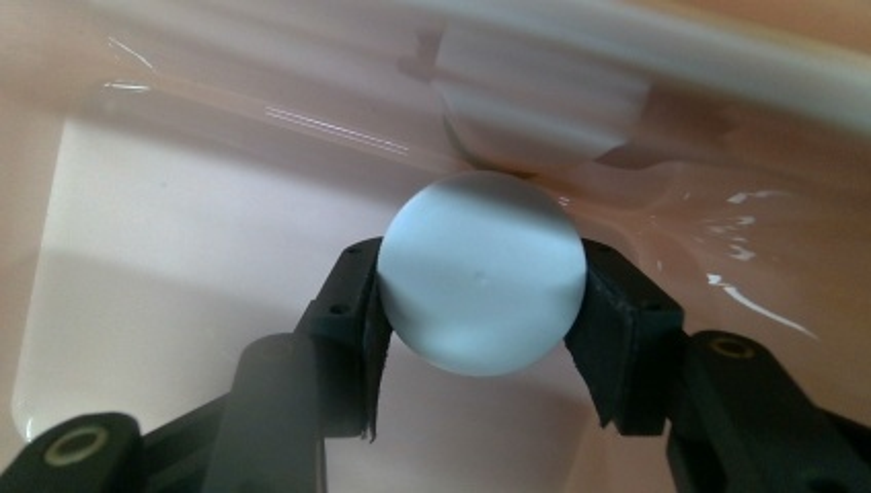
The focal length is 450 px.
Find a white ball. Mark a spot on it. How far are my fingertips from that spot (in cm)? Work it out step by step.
Where the fingertips would meet: at (470, 272), depth ~ 11.2 cm
White ball: at (481, 261), depth ~ 8.3 cm
Forward = object depth - fingertip depth = 8.3 - 11.2 = -2.9 cm
Right of the fingertips ~ 0.0 cm
Down from the fingertips ~ -0.4 cm
Straight-line distance = sqrt(forward**2 + right**2 + down**2) = sqrt((-2.9)**2 + 0.0**2 + (-0.4)**2) = 2.9 cm
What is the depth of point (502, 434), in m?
0.161
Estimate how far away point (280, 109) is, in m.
0.148
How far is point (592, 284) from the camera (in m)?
0.083
